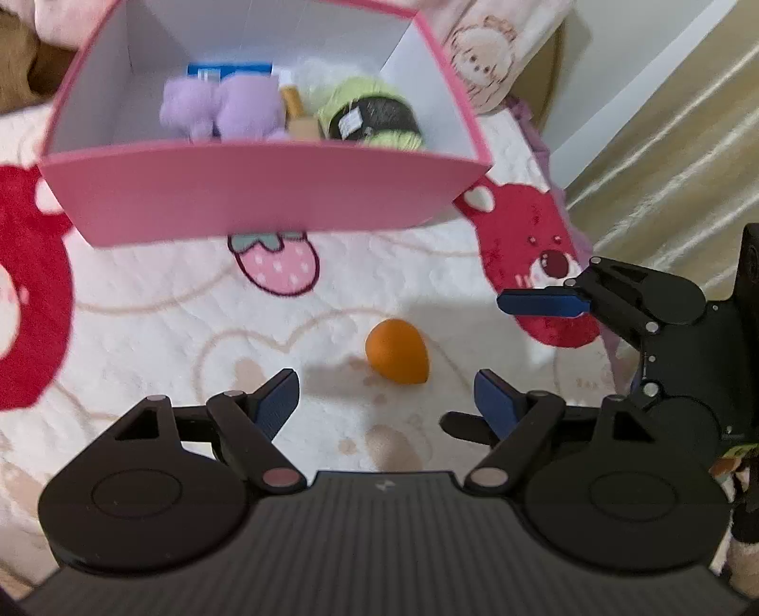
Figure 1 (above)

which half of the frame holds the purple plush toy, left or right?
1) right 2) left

2

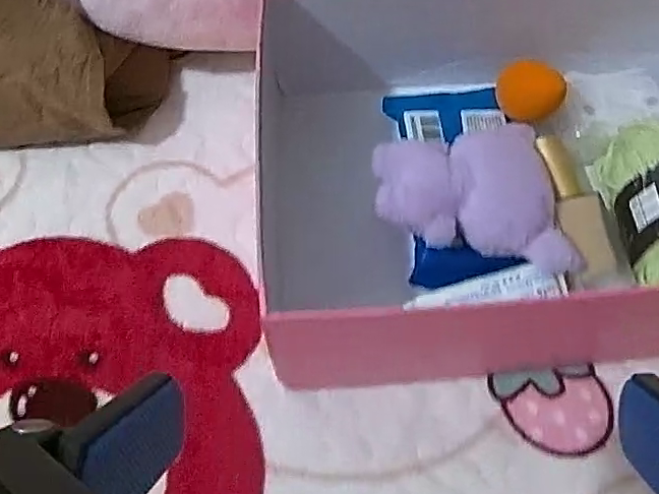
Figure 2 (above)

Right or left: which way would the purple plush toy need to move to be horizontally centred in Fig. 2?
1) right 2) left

2

